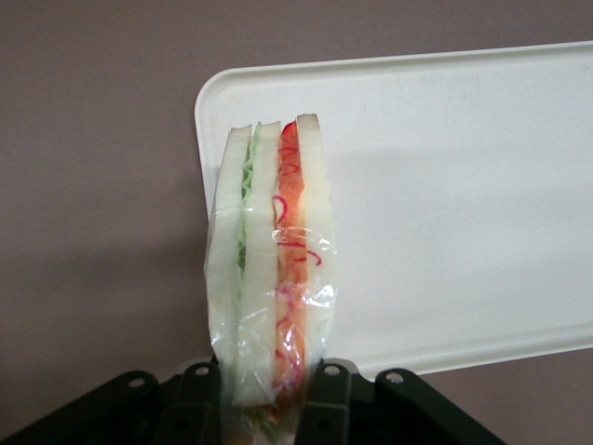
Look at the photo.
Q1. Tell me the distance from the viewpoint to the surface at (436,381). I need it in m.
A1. 0.327 metres

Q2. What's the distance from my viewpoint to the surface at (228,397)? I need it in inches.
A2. 5.0 inches

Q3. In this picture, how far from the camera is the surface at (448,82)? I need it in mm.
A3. 299 millimetres

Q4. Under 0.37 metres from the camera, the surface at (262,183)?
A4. yes

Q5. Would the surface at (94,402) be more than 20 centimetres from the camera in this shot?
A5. no

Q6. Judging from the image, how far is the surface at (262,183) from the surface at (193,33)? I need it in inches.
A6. 7.3 inches

